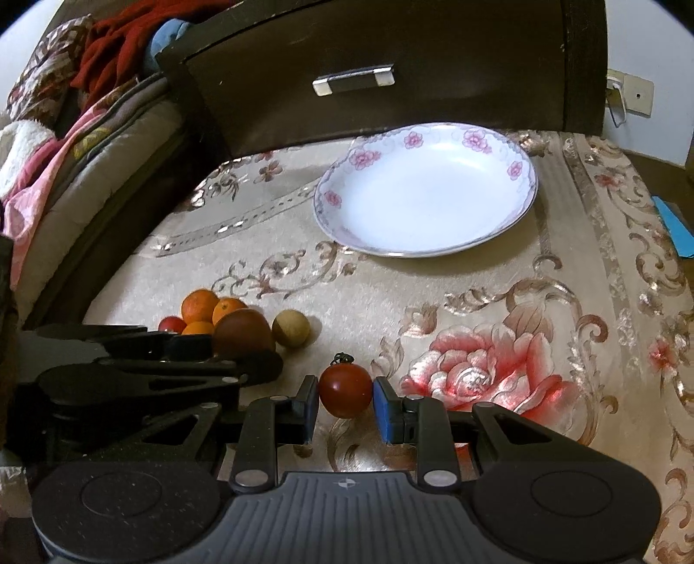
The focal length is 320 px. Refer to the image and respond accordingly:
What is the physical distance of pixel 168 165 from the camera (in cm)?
39.6

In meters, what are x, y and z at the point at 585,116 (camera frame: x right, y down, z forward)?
(0.247, -0.198, 0.221)

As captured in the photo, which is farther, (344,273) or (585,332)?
(344,273)

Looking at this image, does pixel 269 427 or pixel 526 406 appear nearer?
pixel 269 427

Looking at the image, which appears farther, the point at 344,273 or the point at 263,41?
the point at 263,41

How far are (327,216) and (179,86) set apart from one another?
342 millimetres

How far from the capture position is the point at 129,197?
1.138ft

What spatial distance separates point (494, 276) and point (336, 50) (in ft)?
0.926

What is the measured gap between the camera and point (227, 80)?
12.46 inches

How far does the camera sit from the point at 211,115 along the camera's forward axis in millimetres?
371

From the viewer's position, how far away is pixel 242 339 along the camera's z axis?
0.588ft

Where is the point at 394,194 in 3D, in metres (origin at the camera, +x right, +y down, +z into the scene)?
(0.040, -0.098, 0.269)

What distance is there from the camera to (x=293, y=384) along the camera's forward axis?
7.94 inches

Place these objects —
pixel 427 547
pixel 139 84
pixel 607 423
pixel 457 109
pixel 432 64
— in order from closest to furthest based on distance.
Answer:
pixel 427 547 < pixel 607 423 < pixel 432 64 < pixel 457 109 < pixel 139 84

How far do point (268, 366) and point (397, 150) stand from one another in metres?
0.239

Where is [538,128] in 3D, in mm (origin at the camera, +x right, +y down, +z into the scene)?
(203, -190, 260)

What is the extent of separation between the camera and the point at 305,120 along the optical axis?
0.350 metres

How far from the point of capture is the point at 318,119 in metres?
0.345

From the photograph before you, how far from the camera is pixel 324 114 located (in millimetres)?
337

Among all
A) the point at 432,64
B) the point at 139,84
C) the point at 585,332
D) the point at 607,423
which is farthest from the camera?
the point at 139,84

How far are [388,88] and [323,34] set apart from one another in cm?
9.5

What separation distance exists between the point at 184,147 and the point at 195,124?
0.154 ft

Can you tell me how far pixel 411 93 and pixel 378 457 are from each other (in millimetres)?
337
